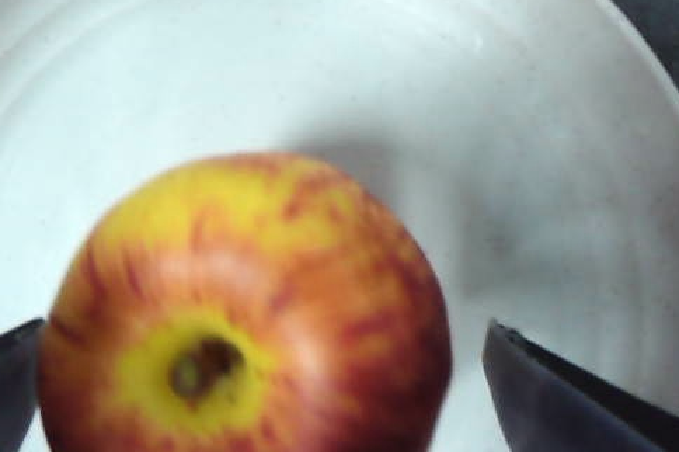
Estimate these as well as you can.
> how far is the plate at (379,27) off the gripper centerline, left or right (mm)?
About 23 mm right.
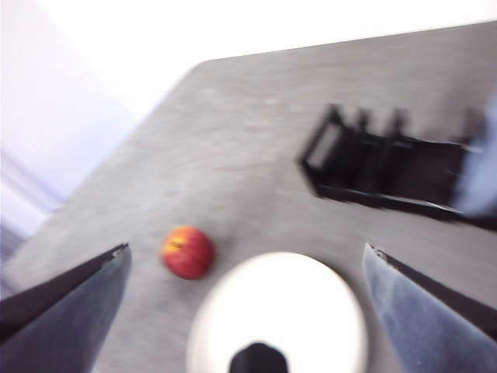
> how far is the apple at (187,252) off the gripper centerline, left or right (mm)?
About 91 mm left.
